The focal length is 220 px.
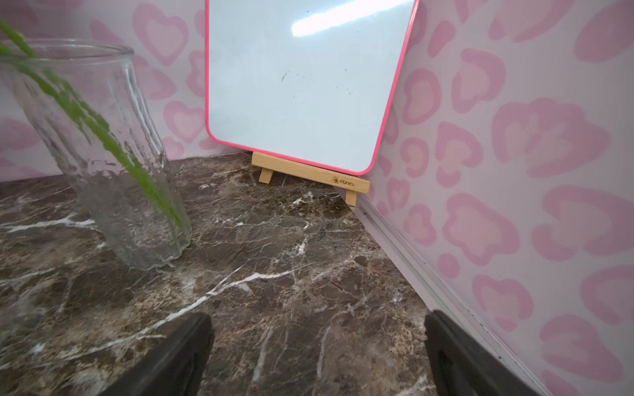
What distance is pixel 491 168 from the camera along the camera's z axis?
0.259m

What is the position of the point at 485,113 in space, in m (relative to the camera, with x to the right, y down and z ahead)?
(0.197, -0.091, 0.256)

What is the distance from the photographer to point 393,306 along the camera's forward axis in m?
0.245

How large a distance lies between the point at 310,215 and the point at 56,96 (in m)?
0.269

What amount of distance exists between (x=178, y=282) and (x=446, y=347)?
257 millimetres

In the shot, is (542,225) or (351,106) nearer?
(542,225)

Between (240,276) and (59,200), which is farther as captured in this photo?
(59,200)

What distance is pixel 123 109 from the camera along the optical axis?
171mm

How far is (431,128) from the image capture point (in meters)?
0.318

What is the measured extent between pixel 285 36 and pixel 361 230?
278 millimetres

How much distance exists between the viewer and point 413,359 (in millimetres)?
207

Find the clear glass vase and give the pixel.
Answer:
(103, 154)

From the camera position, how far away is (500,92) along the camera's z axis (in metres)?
0.239

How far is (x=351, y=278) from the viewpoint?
0.875 ft

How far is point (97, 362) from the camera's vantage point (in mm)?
184

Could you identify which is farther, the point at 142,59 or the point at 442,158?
the point at 142,59

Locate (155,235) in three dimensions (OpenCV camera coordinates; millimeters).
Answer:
(-167, 36, 232)

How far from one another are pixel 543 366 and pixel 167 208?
0.436 metres
